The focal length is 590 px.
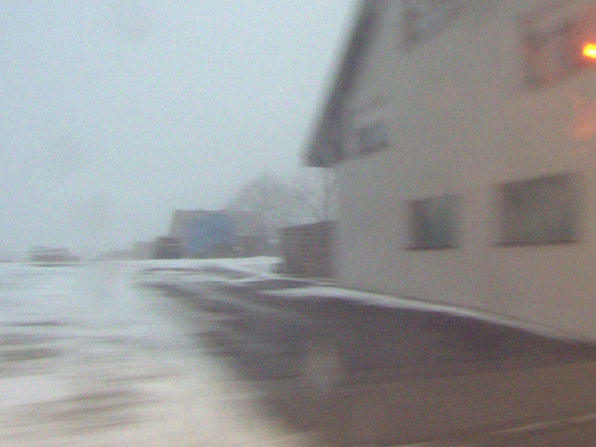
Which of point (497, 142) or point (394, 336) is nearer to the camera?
point (394, 336)

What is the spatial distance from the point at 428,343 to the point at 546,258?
2.64m

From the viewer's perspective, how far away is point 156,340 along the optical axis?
8743 millimetres

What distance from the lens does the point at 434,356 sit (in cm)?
769

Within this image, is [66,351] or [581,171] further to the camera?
[581,171]

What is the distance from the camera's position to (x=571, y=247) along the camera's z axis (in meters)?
8.83

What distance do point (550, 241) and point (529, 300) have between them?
3.64ft

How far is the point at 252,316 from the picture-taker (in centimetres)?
1144

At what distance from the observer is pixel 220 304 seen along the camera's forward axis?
13.9m

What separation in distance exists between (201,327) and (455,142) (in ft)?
20.1

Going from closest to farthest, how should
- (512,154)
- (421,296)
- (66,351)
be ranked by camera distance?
(66,351)
(512,154)
(421,296)

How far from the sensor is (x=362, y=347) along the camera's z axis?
26.7 ft

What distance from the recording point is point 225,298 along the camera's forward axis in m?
15.1

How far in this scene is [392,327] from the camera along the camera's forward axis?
9821mm

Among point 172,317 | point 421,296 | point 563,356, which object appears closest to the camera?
point 563,356

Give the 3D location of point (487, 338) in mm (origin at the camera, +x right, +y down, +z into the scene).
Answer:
(2949, 1725, 8804)

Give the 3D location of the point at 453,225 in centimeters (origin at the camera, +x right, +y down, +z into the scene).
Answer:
(322, 3, 1188)

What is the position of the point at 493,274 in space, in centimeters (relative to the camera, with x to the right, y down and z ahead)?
(370, 92, 1071)

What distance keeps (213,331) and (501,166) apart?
5806 millimetres

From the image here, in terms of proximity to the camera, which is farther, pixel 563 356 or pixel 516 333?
pixel 516 333

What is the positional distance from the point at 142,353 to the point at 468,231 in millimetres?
6805

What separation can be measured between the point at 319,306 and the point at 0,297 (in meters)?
6.58

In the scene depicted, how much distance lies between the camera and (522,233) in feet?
33.5
